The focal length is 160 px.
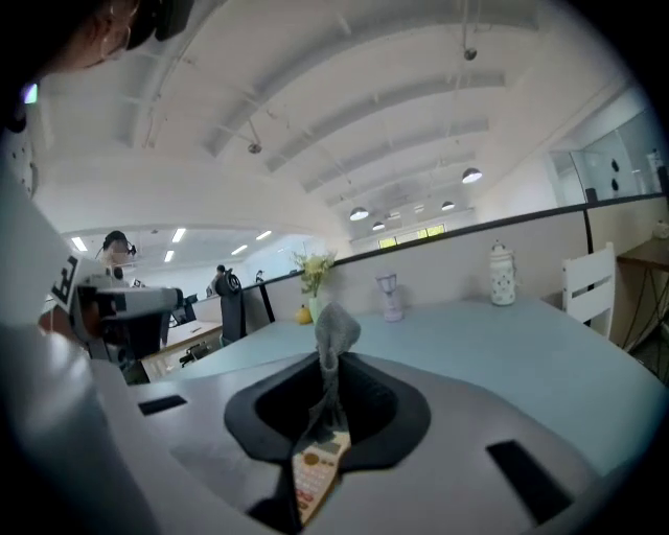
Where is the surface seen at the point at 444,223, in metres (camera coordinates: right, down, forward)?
(3.896, -1.734, 4.816)

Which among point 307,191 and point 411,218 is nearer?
point 307,191

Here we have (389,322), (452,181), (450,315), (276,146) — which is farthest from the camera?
(452,181)

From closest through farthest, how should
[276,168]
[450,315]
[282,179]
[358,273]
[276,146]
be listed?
[450,315] → [358,273] → [276,146] → [276,168] → [282,179]

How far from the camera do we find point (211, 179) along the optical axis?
2075 mm

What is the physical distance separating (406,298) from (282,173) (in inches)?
166.34

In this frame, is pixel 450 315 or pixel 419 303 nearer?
pixel 450 315

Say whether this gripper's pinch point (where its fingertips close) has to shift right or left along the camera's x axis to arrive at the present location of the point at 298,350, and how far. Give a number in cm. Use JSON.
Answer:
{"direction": "left", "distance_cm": 11.2}

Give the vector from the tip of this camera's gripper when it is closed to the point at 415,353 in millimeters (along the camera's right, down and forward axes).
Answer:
(189, 133, 205)

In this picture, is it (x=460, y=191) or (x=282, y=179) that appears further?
(x=460, y=191)

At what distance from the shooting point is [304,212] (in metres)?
4.22

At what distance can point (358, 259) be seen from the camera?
2.225 ft

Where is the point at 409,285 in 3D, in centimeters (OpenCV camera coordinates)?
(29.6, 5.6, 59.5)

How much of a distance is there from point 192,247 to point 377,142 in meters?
6.05

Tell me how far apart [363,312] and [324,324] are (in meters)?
0.61

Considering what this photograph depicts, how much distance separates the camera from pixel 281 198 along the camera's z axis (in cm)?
353.3

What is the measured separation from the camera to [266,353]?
49.2 centimetres

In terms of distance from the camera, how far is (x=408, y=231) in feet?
18.05

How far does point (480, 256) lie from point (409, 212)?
225.16 inches

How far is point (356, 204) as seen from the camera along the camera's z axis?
5599 millimetres

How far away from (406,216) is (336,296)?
5.75 meters

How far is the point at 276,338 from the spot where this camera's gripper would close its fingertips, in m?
0.62

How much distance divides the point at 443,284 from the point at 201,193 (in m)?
3.20

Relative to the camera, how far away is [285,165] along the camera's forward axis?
127.97 inches

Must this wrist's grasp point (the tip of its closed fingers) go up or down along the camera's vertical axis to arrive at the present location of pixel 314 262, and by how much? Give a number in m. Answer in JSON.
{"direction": "up", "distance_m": 0.090}

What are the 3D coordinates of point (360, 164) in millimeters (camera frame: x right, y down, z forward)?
(672, -2881, 3728)

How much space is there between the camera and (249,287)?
1032 millimetres
